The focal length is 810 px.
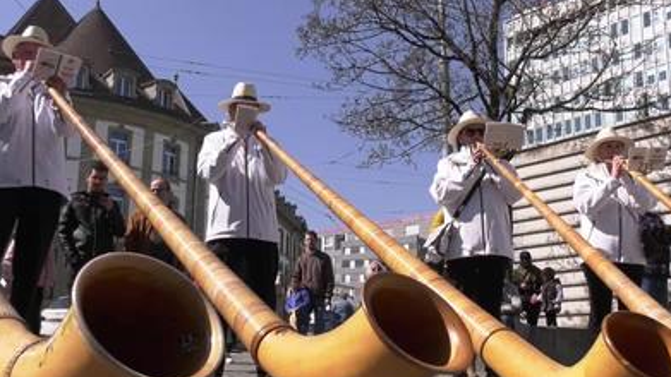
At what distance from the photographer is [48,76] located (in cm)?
487

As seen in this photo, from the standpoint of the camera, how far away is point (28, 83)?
483cm

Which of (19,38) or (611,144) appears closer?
(19,38)

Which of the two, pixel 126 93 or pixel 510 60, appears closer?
pixel 510 60

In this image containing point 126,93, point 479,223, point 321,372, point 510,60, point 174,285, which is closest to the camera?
point 174,285

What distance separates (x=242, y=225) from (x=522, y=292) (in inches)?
332

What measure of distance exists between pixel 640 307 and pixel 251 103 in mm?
2927

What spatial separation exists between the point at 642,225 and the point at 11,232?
5.12 metres

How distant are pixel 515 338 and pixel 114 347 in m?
1.73

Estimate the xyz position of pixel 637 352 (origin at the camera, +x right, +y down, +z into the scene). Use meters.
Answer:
(1.06, 0.57, 2.90)

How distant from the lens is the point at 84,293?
6.21 ft

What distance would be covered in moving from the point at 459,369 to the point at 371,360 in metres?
0.24

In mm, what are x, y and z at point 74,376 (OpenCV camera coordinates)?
(-578, 416, 1777)

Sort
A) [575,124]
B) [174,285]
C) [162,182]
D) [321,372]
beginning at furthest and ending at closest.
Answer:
[575,124] → [162,182] → [321,372] → [174,285]

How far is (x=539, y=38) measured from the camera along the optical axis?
18.5 m

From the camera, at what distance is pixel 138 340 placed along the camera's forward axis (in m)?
2.04

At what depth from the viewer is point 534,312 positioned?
13.0 meters

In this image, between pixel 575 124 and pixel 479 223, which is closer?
pixel 479 223

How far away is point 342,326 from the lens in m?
2.36

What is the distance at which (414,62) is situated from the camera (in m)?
19.0

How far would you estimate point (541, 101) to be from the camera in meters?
18.9

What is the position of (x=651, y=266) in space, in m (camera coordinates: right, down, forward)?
(3.10, 0.77, 8.14)

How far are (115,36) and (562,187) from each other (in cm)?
3121
